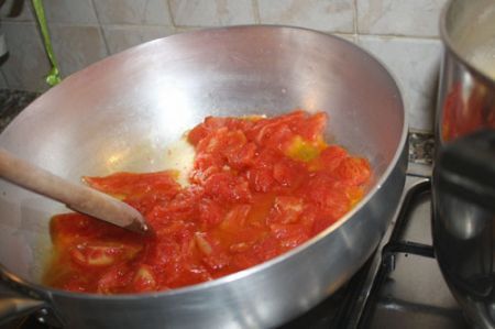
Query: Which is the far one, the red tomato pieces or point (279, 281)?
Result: the red tomato pieces
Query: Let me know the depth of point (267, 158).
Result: 22.5 in
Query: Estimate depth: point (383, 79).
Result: 20.9 in
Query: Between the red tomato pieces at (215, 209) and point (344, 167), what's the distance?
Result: 3.5 in
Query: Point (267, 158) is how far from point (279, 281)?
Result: 6.5 in
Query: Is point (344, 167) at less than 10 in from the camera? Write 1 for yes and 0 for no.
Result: 0
